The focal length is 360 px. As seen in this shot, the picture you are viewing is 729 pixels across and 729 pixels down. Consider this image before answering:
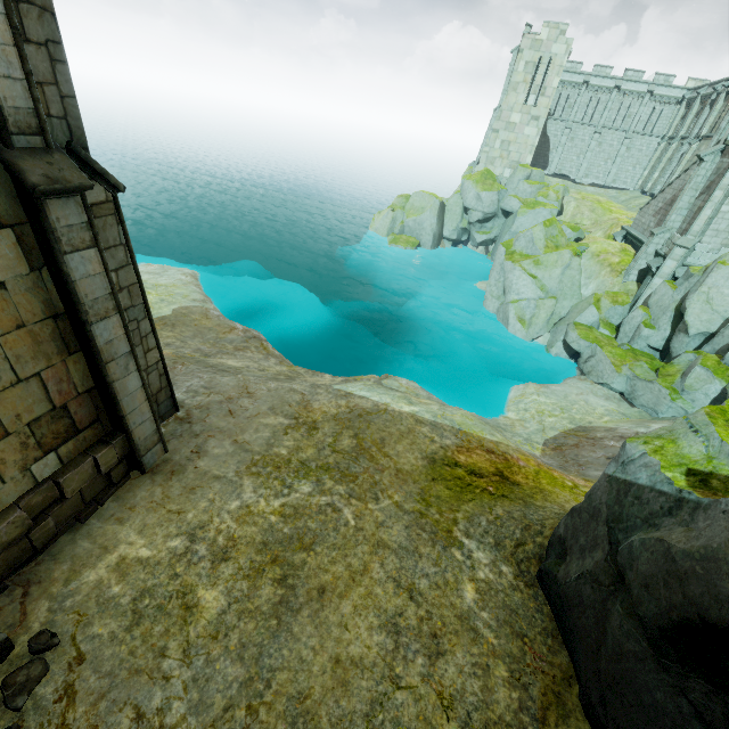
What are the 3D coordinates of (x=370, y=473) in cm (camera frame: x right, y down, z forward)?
(16, 274, 917)

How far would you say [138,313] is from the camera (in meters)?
7.79

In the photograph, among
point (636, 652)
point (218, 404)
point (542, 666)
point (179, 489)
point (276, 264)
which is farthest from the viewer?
point (276, 264)

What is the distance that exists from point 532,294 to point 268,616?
26144 millimetres

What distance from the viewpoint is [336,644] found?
616 centimetres

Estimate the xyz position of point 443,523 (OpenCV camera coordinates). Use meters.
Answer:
(1.79, 3.60, 8.25)

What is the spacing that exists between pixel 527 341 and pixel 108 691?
27.2m

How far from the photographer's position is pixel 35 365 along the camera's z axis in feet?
19.3

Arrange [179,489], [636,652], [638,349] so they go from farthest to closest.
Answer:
[638,349]
[179,489]
[636,652]

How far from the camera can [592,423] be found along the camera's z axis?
55.8 feet

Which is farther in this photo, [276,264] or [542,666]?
[276,264]

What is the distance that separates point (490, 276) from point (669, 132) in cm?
3764

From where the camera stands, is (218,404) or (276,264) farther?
(276,264)

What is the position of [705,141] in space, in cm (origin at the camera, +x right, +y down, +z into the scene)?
(3454, -2255, 3691)

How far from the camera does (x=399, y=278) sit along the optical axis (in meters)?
39.3

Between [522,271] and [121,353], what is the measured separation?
2613 centimetres

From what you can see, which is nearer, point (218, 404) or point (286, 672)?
point (286, 672)

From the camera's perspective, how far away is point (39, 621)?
574 centimetres

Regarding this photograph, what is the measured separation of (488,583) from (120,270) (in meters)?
9.50

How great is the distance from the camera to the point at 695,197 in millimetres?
22484

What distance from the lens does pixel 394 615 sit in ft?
21.7

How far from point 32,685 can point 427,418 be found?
952 cm

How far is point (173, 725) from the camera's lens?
517cm
